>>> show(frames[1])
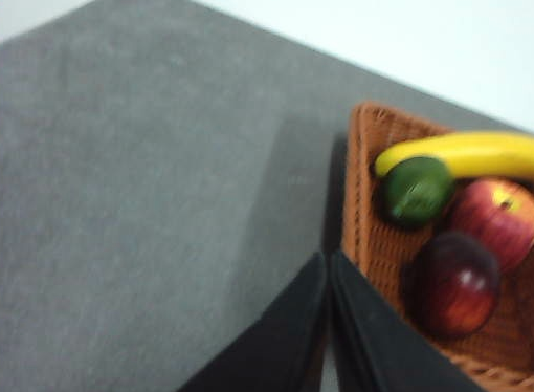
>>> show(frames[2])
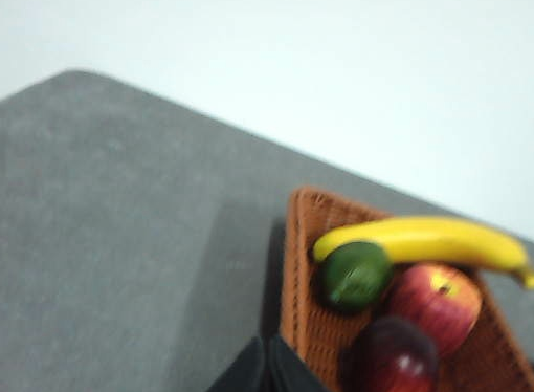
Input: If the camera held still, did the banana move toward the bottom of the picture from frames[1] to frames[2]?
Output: yes
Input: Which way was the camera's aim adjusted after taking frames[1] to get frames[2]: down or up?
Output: up
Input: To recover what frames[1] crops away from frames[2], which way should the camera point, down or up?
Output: up
